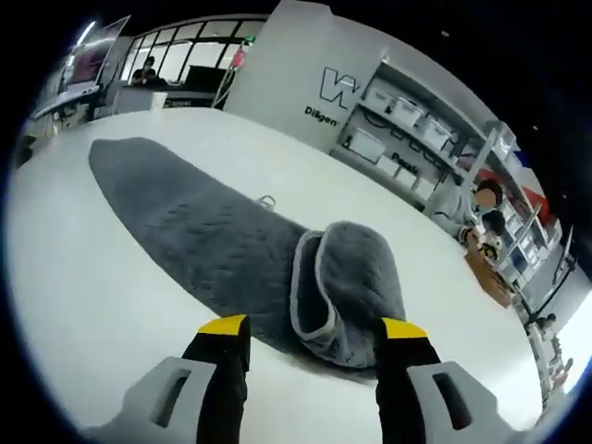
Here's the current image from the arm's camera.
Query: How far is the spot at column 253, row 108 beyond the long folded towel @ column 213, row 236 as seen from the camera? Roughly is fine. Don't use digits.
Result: two hundred eleven centimetres
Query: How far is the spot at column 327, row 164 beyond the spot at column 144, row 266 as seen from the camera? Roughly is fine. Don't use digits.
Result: sixty-one centimetres
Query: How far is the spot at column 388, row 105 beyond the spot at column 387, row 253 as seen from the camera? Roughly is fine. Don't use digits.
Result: one hundred forty-three centimetres
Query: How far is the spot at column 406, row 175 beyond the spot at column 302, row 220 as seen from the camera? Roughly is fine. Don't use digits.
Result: one hundred sixty-nine centimetres
